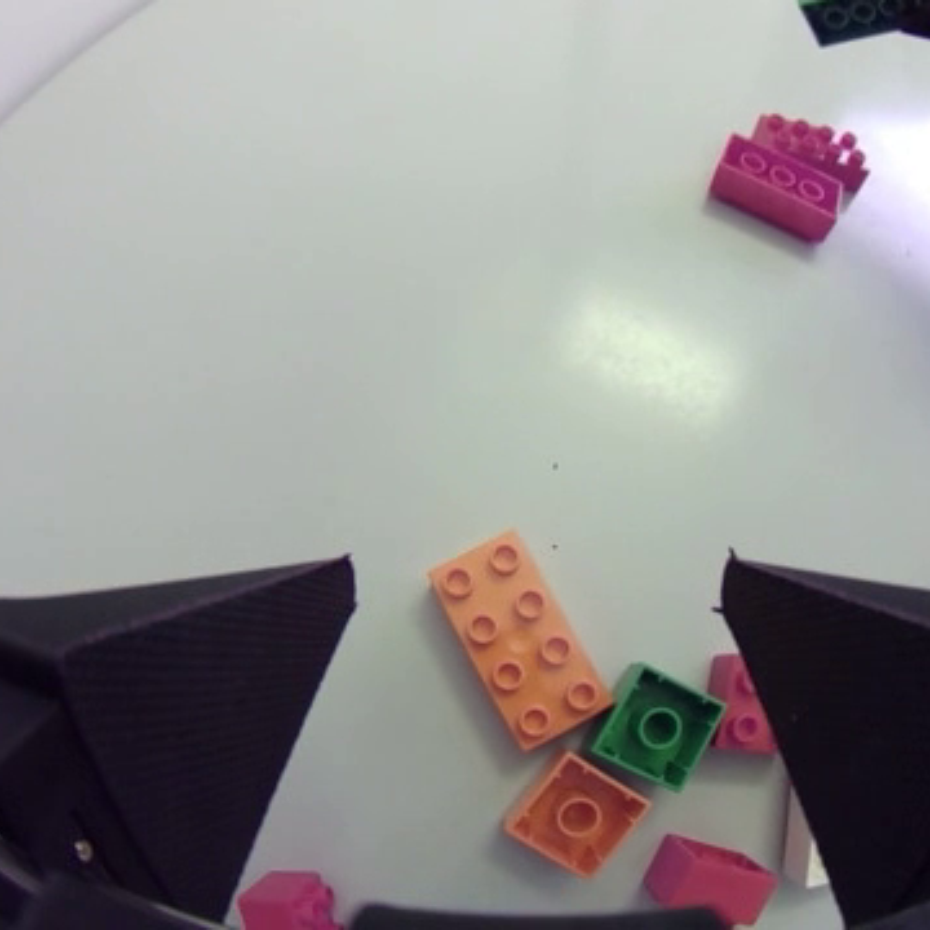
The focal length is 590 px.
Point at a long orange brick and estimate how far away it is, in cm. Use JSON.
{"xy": [515, 636], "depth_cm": 16.6}
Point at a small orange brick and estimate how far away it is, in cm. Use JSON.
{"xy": [579, 815], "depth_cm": 14.6}
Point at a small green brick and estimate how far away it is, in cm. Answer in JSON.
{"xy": [657, 724], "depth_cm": 15.9}
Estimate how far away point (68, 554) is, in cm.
18.2
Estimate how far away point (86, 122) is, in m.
0.29
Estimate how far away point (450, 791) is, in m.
0.16
